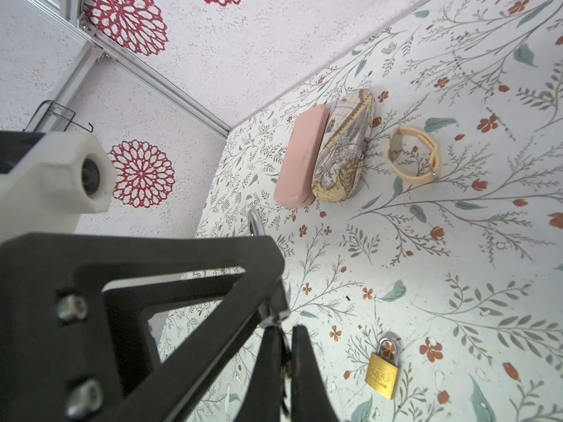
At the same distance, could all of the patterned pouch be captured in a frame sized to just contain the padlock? no
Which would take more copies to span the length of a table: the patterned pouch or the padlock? the padlock
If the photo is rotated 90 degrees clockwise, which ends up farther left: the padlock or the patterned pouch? the padlock
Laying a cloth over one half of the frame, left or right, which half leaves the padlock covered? right
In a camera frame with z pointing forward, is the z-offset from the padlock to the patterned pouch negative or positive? positive
